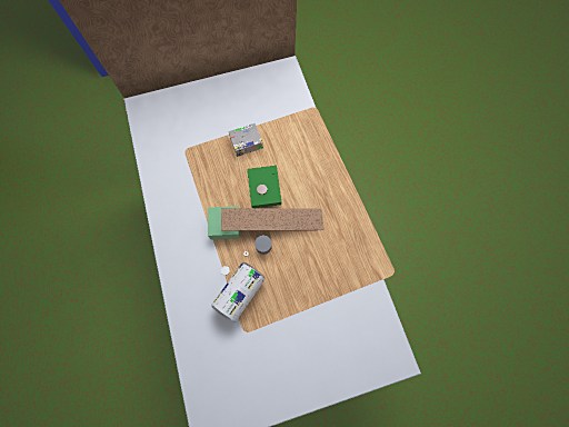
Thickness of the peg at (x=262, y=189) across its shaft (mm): 26
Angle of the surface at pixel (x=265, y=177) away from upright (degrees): 90
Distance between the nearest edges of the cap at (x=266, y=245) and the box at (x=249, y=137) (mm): 236
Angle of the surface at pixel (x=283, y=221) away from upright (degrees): 79
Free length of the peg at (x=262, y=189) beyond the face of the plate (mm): 6
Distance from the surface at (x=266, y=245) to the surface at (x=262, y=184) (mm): 163
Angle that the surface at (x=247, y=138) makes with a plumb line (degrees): 90
